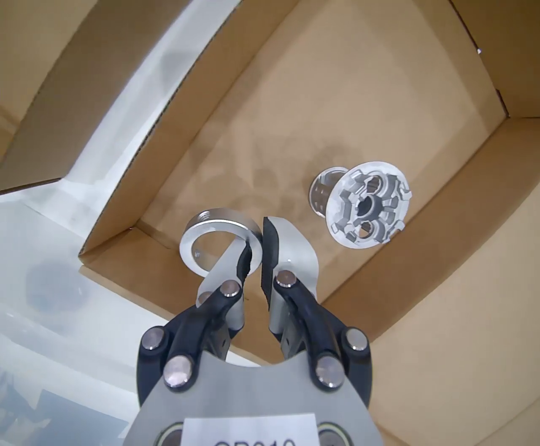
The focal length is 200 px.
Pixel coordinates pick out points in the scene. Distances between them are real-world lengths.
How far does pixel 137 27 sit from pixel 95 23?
0.094ft

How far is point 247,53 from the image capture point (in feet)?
0.429

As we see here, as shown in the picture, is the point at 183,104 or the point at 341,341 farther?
the point at 183,104

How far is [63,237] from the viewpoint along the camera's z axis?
0.576 ft

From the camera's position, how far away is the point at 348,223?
0.133m

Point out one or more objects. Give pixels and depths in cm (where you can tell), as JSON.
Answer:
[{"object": "round flanged hub", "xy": [367, 206], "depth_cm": 13.5}, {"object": "metal ring", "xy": [219, 217]}]

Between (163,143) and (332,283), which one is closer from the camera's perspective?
(163,143)

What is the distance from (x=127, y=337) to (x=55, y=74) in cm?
23.6

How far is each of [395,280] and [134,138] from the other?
0.816 ft

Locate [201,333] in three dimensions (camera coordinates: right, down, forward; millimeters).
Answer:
(-21, 36, 70)

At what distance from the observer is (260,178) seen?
0.579 ft

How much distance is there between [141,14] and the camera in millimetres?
97

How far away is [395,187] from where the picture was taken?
0.422 ft

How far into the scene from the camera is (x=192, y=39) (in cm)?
13.8

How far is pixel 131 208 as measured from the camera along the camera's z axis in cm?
14.8

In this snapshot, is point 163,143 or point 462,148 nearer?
point 163,143

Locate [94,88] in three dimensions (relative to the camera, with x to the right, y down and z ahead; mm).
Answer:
(-98, -82, 111)

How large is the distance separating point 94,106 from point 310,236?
0.190 metres
